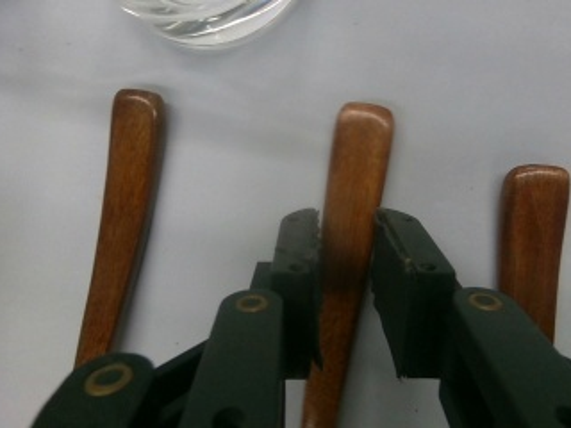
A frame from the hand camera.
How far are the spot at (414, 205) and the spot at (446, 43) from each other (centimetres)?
4.7 centimetres
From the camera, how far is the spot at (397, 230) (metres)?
0.081 metres
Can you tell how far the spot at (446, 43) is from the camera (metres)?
0.106 metres
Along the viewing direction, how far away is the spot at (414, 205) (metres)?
0.107 metres
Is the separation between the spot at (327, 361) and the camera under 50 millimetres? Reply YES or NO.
NO
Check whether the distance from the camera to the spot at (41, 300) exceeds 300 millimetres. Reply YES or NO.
NO
